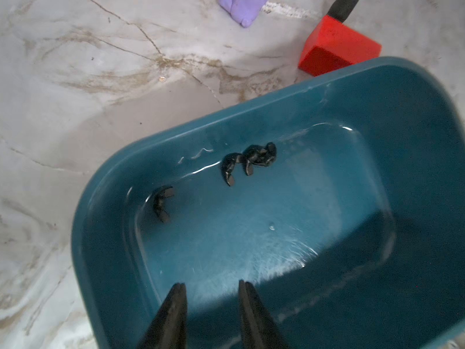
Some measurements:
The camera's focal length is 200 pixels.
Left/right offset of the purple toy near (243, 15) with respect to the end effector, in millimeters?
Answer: Estimate: 26 millimeters right.
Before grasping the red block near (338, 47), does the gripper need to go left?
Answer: no
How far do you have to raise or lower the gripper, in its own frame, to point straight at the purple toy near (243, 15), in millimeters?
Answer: Move 132 millimeters up.
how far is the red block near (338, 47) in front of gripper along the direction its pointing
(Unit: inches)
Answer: Around 5 inches to go.
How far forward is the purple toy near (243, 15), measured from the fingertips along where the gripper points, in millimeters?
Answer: 151 millimeters in the pointing direction.
